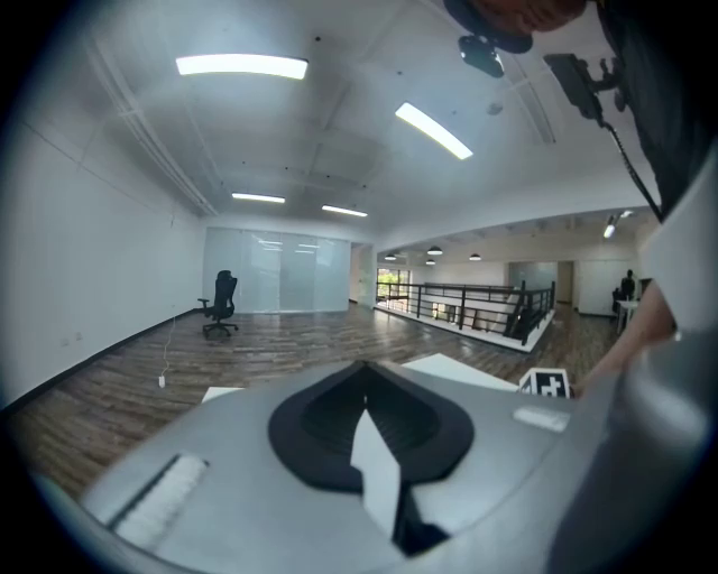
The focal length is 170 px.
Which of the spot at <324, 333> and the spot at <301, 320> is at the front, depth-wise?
the spot at <324, 333>
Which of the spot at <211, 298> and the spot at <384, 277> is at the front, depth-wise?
the spot at <211, 298>
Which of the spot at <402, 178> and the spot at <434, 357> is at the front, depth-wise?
the spot at <434, 357>
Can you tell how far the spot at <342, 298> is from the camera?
about 4.91 meters
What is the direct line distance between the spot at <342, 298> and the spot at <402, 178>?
about 3.53 meters
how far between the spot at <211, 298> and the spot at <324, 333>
about 3.11 meters
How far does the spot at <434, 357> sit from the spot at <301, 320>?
about 3.44 meters
